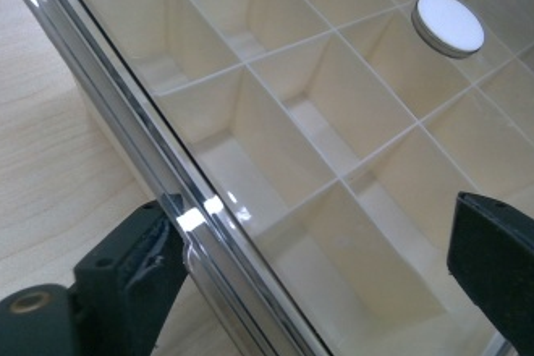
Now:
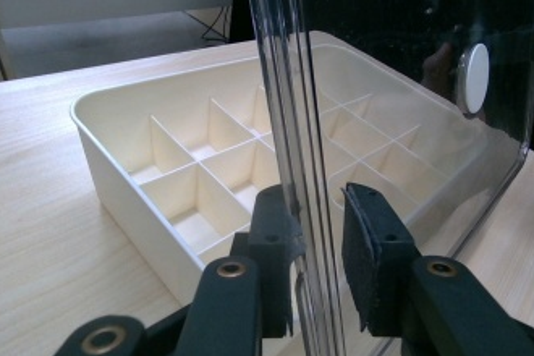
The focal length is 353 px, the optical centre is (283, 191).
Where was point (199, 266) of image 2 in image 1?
hidden
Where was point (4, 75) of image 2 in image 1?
out of view
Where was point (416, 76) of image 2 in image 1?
out of view
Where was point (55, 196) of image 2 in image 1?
[17, 93]
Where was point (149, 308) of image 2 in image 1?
hidden
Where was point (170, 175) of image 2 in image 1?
[201, 86]
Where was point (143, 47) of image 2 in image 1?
out of view
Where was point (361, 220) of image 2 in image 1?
on the gripper
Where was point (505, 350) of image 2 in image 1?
on the gripper
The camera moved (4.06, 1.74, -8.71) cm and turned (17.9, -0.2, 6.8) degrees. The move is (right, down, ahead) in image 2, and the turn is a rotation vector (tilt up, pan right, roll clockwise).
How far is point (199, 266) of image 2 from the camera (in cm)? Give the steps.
Same point in image 1: hidden, so can't triangulate
Depth ≈ 16.0 cm
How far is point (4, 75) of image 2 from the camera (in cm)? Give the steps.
Same point in image 1: out of view, so can't triangulate
Depth ≈ 84.2 cm
